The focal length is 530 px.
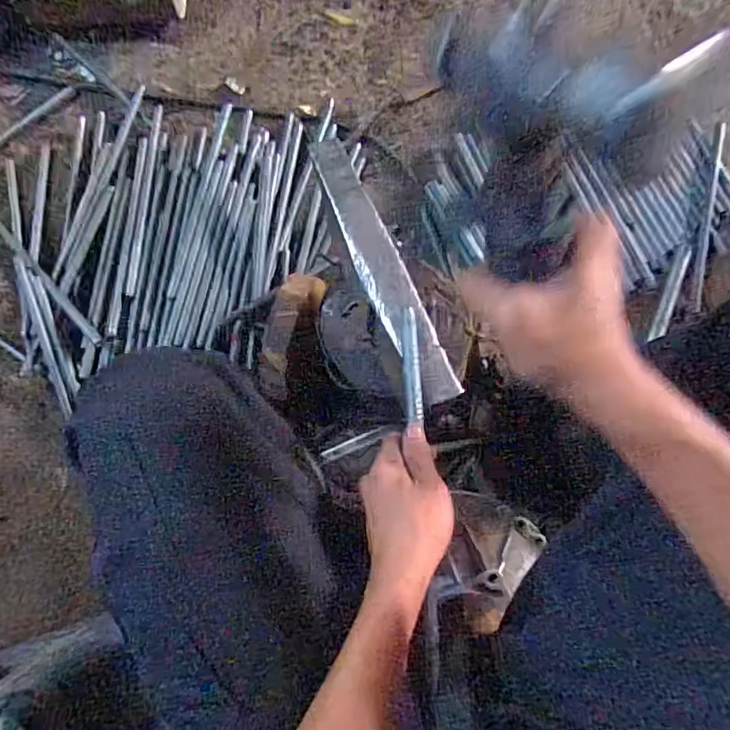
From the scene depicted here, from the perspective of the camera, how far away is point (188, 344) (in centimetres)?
81.3

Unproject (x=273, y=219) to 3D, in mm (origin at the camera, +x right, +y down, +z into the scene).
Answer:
(-147, -233, 853)

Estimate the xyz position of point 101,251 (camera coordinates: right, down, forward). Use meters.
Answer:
(-0.435, -0.188, 0.879)

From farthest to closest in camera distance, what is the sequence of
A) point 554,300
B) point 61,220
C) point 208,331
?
1. point 61,220
2. point 208,331
3. point 554,300

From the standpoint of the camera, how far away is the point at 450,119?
91.5 cm

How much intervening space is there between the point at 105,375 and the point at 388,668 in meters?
0.65

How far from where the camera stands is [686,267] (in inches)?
33.65

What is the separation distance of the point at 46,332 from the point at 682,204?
1053 millimetres

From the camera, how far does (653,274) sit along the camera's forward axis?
2.805ft

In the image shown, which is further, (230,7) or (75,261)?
(230,7)

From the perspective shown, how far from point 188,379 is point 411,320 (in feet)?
1.41

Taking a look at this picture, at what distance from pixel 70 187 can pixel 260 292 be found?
403 millimetres

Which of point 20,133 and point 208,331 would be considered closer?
point 208,331

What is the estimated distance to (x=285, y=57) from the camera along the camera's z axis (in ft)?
3.17

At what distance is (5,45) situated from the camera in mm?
938

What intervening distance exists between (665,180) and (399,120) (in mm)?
461

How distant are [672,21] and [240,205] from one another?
2.821 feet

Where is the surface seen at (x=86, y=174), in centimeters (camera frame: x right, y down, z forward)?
(-47.8, -32.7, 91.1)

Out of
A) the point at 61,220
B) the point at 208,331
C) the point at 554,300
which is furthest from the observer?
the point at 61,220

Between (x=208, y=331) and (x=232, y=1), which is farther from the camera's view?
(x=232, y=1)

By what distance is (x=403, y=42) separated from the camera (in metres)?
0.96

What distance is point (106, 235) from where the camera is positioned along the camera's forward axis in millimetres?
882

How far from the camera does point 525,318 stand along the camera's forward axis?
26.2 centimetres
